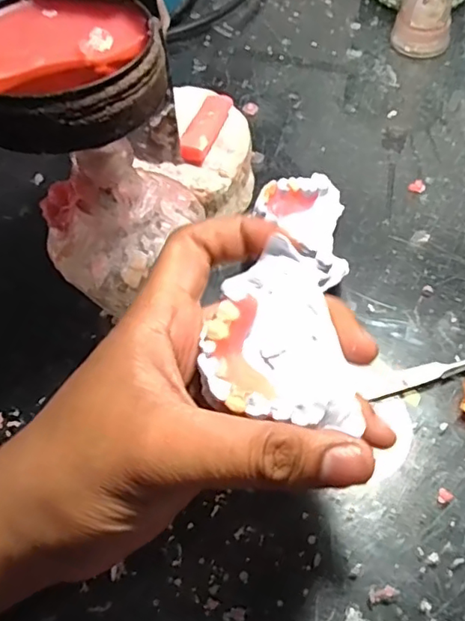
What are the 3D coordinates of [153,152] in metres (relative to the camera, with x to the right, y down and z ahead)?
(-0.042, -0.086, 0.316)

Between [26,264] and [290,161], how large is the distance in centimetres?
17.4

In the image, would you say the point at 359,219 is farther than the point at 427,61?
No

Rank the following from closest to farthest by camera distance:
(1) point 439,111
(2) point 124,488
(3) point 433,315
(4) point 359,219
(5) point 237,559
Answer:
(2) point 124,488, (5) point 237,559, (3) point 433,315, (4) point 359,219, (1) point 439,111

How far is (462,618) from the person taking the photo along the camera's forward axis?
21.6cm

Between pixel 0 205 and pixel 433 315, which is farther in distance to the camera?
pixel 0 205

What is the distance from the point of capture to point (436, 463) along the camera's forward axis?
251mm

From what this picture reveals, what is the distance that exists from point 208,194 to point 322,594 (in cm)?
20.7

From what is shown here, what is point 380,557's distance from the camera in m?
0.232

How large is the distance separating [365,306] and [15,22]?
8.00 inches

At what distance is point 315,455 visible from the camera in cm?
16.3

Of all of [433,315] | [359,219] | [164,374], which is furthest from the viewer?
[359,219]

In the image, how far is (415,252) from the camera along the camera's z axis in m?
0.319

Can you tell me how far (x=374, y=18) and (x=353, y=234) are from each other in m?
0.226

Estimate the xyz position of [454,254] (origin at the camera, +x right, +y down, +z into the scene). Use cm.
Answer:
(13.1, -3.3, 31.7)

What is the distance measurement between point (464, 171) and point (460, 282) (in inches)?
3.52

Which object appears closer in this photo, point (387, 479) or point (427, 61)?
point (387, 479)

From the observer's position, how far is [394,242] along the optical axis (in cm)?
32.4

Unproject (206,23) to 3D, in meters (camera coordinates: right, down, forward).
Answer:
(-0.019, -0.223, 0.450)

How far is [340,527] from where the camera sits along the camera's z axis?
0.784 ft

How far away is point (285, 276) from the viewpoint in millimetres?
200

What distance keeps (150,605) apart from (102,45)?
0.725 ft

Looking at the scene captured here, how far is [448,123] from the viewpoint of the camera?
1.238 ft
